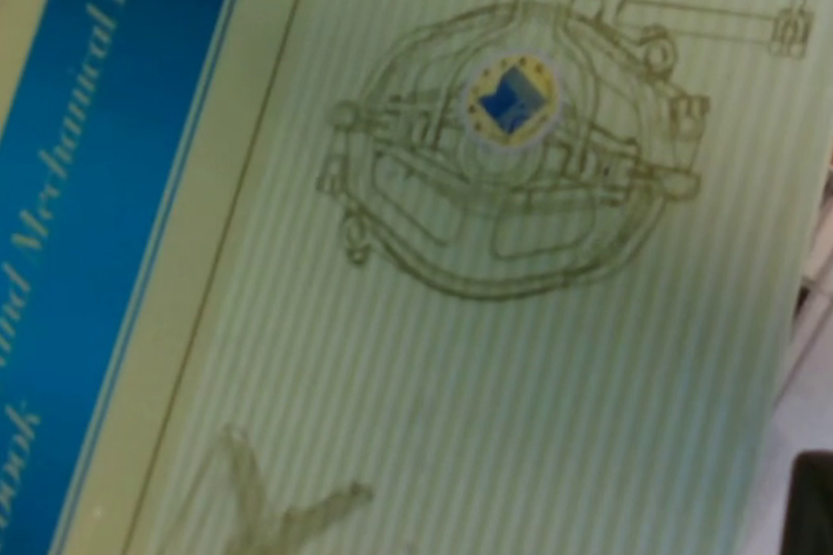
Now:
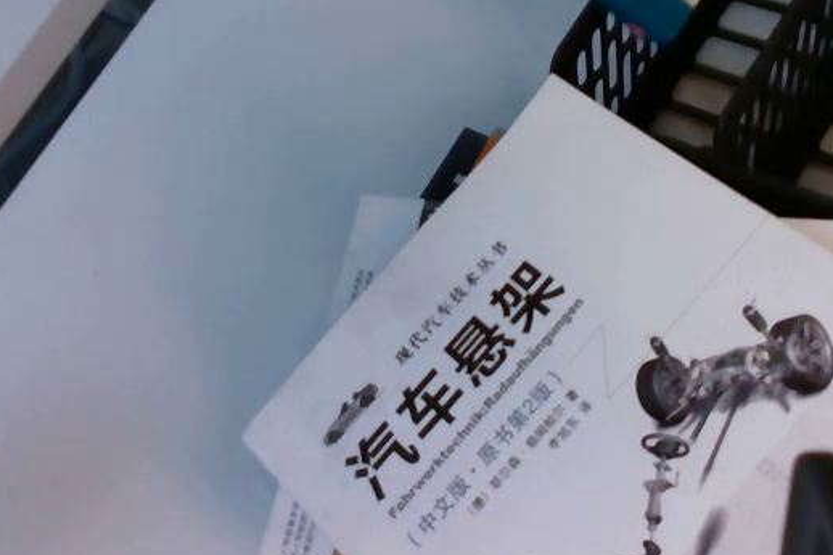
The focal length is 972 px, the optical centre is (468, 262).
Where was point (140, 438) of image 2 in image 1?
out of view
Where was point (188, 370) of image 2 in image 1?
out of view
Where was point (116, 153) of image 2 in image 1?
out of view
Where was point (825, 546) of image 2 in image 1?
on the gripper
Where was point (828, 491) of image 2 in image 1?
on the gripper
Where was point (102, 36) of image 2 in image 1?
out of view
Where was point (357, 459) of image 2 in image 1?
out of view
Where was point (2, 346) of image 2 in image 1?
out of view
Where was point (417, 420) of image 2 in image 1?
out of view
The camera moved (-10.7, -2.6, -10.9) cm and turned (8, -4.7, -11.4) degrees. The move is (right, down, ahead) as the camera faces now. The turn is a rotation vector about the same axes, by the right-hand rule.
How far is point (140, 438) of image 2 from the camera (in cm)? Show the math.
Same point in image 1: out of view, so can't triangulate
Depth by eye: about 53.8 cm
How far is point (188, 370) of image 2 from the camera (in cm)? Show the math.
Same point in image 1: out of view, so can't triangulate
Depth by eye: about 54.5 cm
